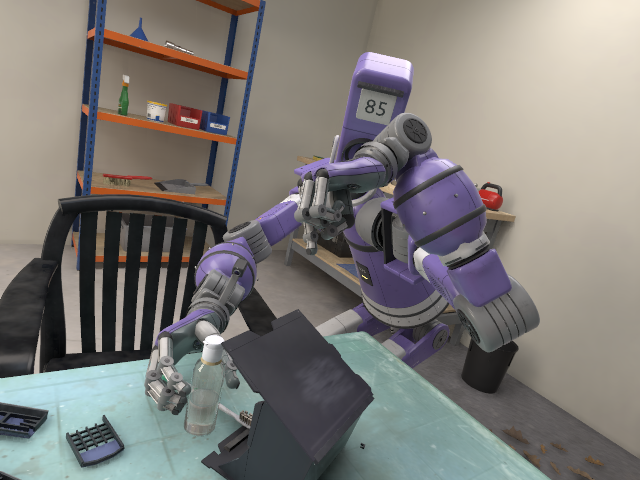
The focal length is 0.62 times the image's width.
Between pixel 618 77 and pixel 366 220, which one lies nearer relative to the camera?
pixel 366 220

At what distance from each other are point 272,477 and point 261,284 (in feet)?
8.178

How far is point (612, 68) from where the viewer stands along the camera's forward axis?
205.2 centimetres

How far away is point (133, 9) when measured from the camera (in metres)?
2.546

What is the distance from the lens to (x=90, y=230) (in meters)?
1.052

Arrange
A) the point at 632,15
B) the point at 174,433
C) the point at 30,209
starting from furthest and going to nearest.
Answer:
the point at 30,209 > the point at 632,15 > the point at 174,433

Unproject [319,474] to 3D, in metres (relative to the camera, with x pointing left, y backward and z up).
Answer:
(0.001, -0.478, -0.275)

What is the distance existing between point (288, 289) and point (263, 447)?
249.6cm

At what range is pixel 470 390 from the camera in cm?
215.3

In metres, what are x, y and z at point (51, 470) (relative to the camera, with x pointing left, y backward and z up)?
(0.276, -0.419, -0.237)

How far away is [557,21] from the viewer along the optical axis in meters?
2.275

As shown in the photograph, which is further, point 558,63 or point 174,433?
point 558,63

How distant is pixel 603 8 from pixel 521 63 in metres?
0.445

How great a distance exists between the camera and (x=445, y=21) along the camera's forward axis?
2.891 meters

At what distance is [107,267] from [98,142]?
195.7cm

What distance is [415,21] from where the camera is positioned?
10.229 feet

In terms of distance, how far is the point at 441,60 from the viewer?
114.47 inches

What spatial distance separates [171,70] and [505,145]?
2.243m

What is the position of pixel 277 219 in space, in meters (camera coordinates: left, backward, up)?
(0.106, -1.016, 0.051)

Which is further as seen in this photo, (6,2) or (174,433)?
(6,2)

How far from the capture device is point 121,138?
9.016 feet

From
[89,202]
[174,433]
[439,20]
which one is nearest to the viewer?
[174,433]

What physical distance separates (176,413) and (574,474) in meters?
1.897
